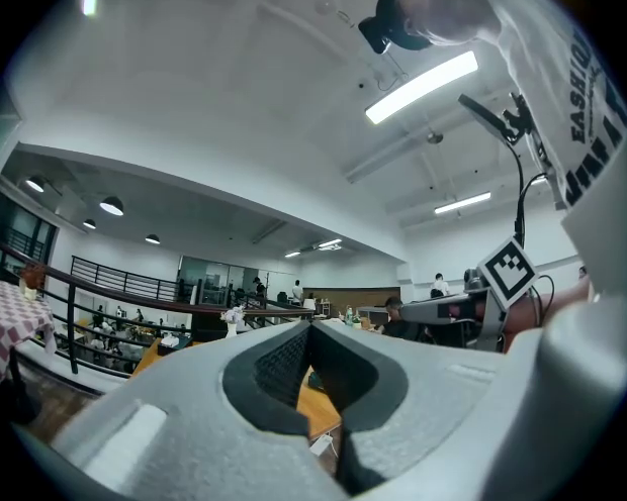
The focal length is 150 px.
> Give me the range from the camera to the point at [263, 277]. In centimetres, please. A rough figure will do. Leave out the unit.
670
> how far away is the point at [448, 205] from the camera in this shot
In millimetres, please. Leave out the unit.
2558
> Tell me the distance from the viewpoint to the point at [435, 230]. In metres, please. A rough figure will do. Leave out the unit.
3.83
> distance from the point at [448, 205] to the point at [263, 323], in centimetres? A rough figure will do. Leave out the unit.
472
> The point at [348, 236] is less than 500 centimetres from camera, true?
Yes.
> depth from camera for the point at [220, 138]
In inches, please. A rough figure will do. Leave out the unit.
58
